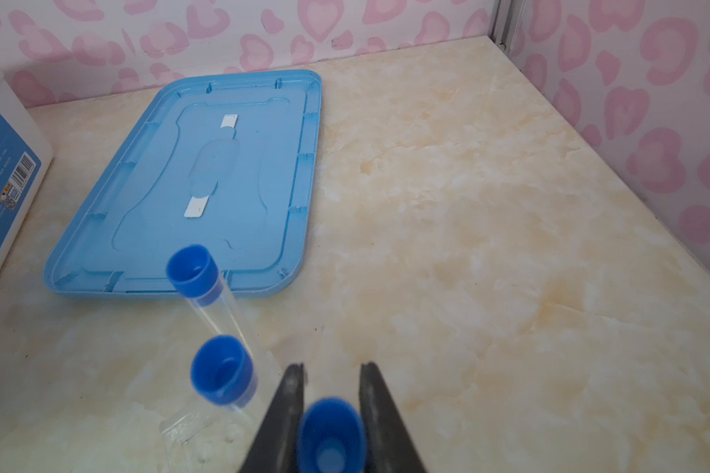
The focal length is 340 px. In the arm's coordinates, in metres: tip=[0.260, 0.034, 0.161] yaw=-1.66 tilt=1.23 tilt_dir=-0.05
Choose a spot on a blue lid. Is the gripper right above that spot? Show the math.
Blue lid: at (331, 438)
Going straight down, the gripper lands at: (357, 463)
Error right in the picture: about 0.002 m
Error up in the picture: about -0.014 m, after correcting for the viewing angle (in raw pixels, the point is above the landing spot)
Picture right, in the arm's axes = (cos(yaw), sin(yaw)) = (cos(-1.66), sin(-1.66)) = (-0.089, -0.996)
Picture up, in the arm's axes = (-sin(yaw), cos(yaw)) = (0.996, -0.089)
Move = error right * picture right + error up * picture up = 0.002 * (-0.089, -0.996) + (-0.014) * (0.996, -0.089) = (-0.014, -0.001) m
Goal = tip + move = (0.260, 0.034) + (-0.014, -0.001) = (0.246, 0.033) m
Length of the move = sqrt((-0.014)^2 + (-0.001)^2) = 0.014 m
Lined up (within 0.02 m)? 0.014 < 0.02, so yes
